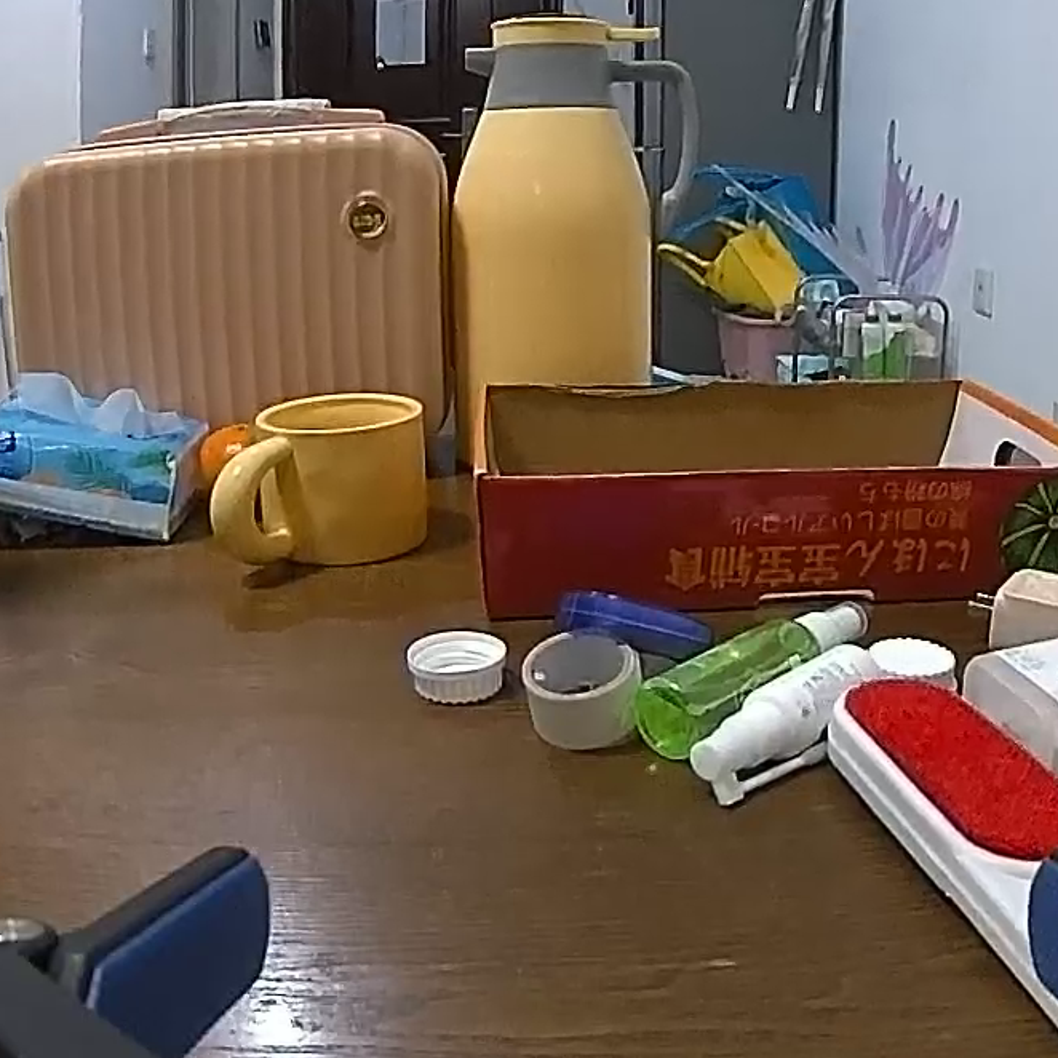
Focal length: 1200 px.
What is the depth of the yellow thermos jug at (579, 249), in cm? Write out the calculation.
Physical size ~ 13.5 cm
Edges: (452, 235), (651, 257)
Size in pixels = sqrt((651 - 452)**2 + (257 - 235)**2) = 200 px
Depth = focal length * physical size / size in pixels = 1200 * 13.5 / 200 = 81.0 cm
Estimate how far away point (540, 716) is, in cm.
44.6
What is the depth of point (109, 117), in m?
2.770
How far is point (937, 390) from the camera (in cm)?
78.6
